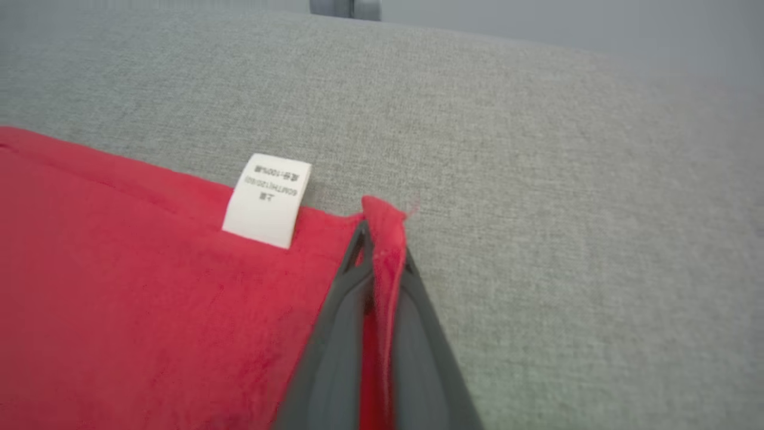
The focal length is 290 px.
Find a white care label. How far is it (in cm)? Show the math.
Pixel: (268, 200)
Endpoints: (255, 240), (278, 157)
Span in the image = √((278 - 255)² + (240 - 157)²) = 86 px
Actual span ≈ 3.1 cm
Distance from the camera = focal length · actual span / span in the image = 290 · 3.1 / 86 = 10.5 cm
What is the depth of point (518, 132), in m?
0.14
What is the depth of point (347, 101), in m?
0.15
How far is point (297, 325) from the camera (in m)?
0.09
